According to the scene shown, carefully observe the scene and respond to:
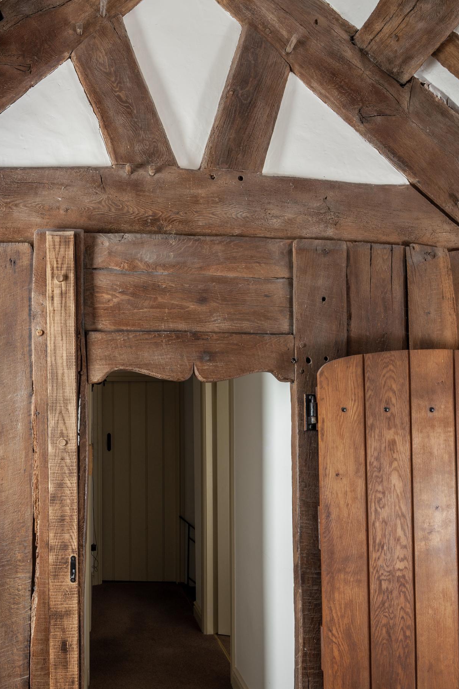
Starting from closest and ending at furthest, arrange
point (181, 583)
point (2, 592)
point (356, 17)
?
point (2, 592)
point (356, 17)
point (181, 583)

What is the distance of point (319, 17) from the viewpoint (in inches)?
102

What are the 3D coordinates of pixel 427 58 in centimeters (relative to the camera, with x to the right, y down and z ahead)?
(77, -110, 255)

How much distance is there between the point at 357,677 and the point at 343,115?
2171mm

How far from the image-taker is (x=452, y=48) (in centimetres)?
251

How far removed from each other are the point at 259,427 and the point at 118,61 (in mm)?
1734

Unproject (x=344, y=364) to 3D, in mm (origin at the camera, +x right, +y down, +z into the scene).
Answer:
(428, 79, 2304)

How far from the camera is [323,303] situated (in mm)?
2482

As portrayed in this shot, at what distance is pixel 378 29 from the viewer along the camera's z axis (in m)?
2.51

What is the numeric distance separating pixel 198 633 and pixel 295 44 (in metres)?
3.90

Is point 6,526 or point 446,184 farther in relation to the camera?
point 446,184

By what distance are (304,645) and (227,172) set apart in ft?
6.10

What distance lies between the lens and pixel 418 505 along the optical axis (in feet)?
7.45

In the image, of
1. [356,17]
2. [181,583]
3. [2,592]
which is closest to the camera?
[2,592]

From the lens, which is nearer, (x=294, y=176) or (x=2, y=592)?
(x=2, y=592)

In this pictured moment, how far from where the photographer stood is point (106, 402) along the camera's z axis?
247 inches

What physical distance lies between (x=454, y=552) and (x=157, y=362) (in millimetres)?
1333

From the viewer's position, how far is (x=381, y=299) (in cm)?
254

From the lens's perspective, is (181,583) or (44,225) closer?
(44,225)

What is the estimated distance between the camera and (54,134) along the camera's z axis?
8.03 feet

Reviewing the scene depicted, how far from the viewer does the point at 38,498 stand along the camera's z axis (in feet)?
7.28

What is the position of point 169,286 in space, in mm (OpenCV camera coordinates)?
(-227, -214, 2416)

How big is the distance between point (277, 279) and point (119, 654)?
9.83 ft
